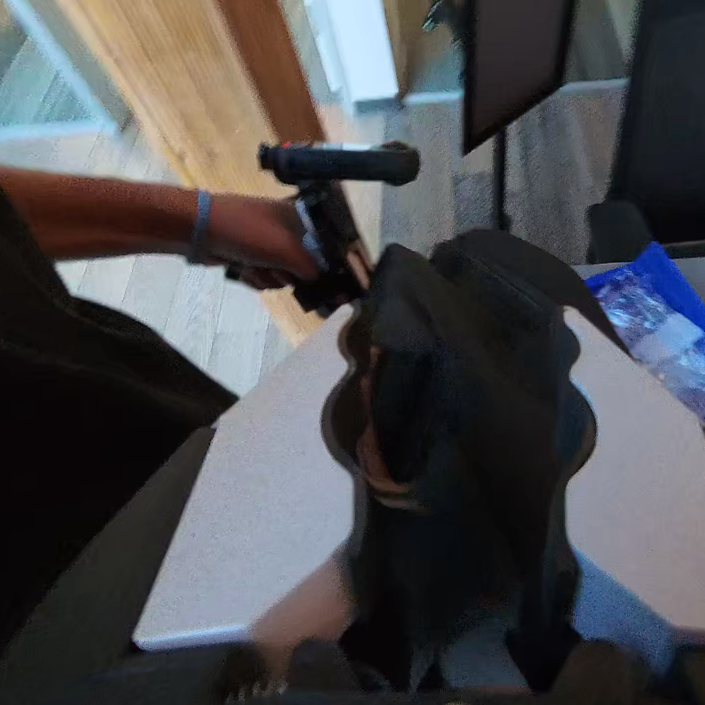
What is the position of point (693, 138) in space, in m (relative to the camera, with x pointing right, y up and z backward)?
(0.590, 0.371, -0.835)

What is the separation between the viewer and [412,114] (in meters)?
2.13

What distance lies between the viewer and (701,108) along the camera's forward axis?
0.80m

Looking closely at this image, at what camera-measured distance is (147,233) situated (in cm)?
45.3

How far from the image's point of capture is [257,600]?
0.225 feet

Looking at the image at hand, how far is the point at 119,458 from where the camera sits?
25.8 centimetres

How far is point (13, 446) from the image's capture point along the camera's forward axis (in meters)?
0.22

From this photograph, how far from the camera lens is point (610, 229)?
79.5 centimetres

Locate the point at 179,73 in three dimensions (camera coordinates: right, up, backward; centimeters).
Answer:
(-18.2, 31.3, -67.6)

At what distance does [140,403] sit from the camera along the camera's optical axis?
0.910ft

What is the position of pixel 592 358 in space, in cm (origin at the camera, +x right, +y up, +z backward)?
(4.9, -0.1, -10.2)

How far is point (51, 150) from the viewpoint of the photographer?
2.47 meters
